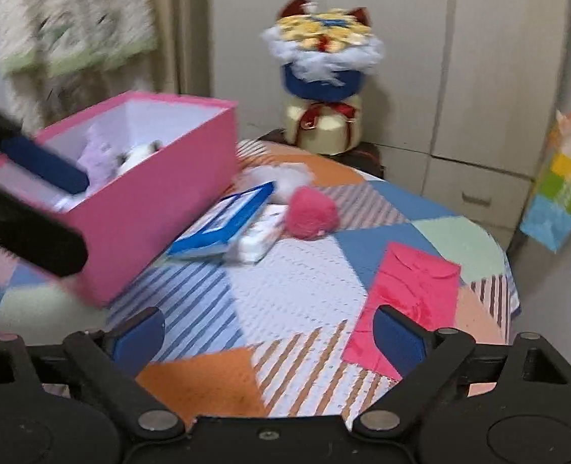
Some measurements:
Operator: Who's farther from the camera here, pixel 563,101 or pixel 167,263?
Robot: pixel 563,101
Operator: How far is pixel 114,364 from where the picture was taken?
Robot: approximately 7.4 cm
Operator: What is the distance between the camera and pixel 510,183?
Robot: approximately 101.8 cm
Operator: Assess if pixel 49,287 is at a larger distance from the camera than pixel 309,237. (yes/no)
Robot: no
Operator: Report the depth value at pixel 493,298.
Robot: approximately 36.6 cm
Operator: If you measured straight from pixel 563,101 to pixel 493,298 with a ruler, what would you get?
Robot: approximately 84.0 cm
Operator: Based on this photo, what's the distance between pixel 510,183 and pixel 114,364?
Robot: approximately 121.4 cm
